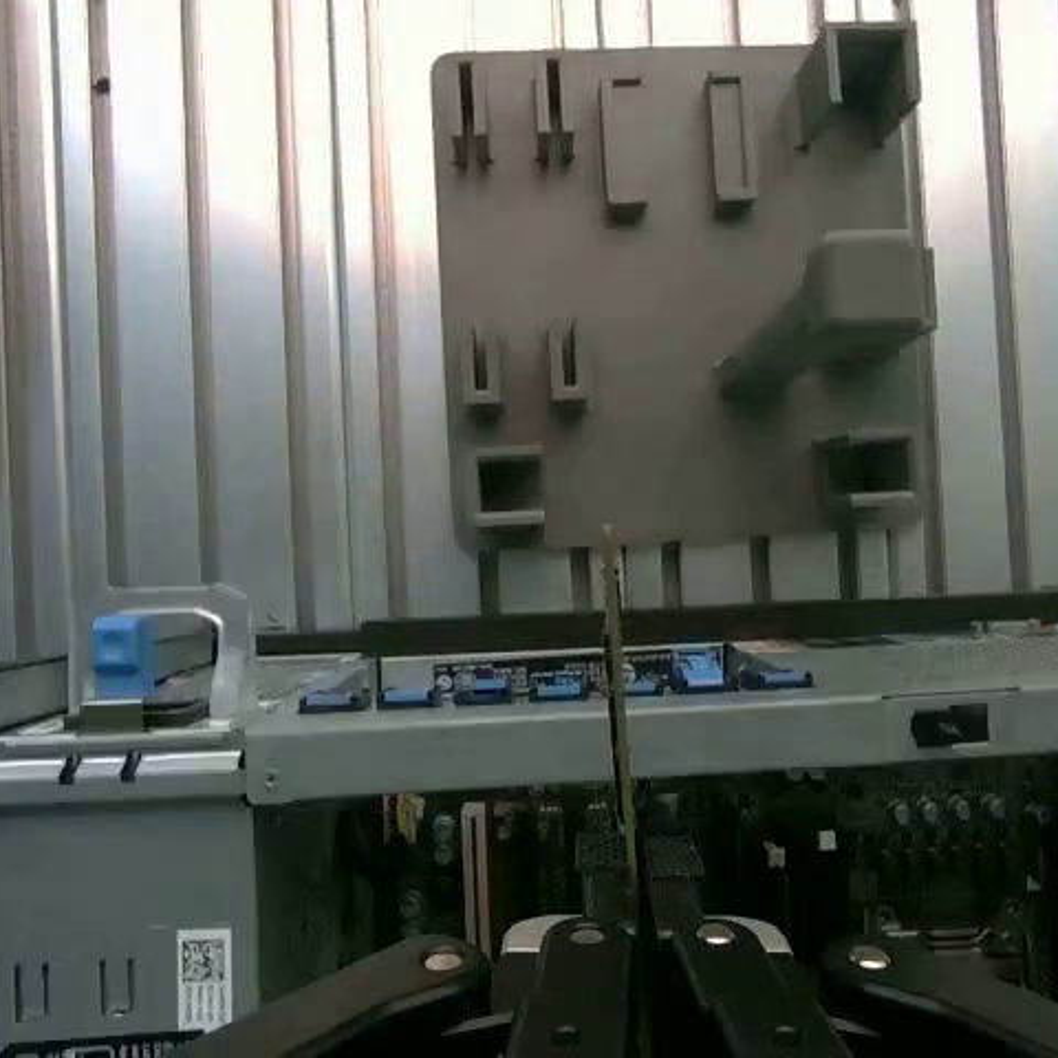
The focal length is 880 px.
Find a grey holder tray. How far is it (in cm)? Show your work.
Pixel: (662, 214)
Edge pixels: (668, 50), (703, 540)
Size in pixels = sqrt((703 - 668)^2 + (540 - 50)^2) = 491 px
Real size: about 21.6 cm
Depth = focal length * real size / size in pixels = 880 * 21.6 / 491 = 38.7 cm
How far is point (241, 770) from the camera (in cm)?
20.7
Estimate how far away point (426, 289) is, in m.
0.379
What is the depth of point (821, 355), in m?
0.293
